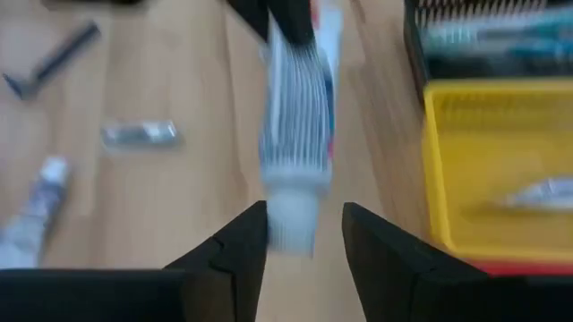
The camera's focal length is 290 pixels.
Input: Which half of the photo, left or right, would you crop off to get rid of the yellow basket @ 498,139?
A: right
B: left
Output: A
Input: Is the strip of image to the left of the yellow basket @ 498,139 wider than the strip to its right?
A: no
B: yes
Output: B
